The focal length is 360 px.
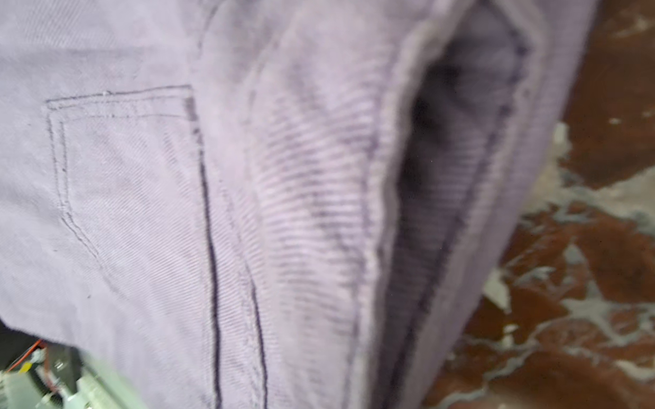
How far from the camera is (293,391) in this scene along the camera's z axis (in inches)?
2.87

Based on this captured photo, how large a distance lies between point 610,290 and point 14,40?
0.768 feet

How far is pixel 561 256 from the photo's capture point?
9.3 cm

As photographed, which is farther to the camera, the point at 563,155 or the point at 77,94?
the point at 77,94

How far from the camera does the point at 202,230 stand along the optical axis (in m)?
0.129

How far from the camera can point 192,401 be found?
0.562 ft

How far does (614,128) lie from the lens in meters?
0.083

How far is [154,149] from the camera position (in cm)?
13.3

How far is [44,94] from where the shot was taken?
0.160 metres

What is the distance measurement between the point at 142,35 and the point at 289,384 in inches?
4.42

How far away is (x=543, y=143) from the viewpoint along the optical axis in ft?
0.288

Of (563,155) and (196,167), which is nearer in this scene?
(563,155)

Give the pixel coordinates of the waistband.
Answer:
(394, 207)

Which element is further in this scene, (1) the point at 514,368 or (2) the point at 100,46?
(2) the point at 100,46

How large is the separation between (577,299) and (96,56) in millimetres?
177

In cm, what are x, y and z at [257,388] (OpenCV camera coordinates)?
(-2.7, 6.7, 14.2)

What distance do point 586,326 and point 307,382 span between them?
0.075m

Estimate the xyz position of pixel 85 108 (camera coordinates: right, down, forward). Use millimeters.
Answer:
(-98, -37, 149)
